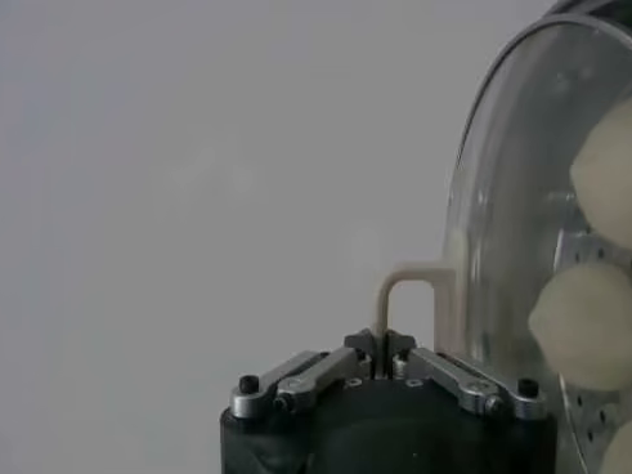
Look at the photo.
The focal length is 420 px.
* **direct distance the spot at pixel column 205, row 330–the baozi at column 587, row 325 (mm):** 433
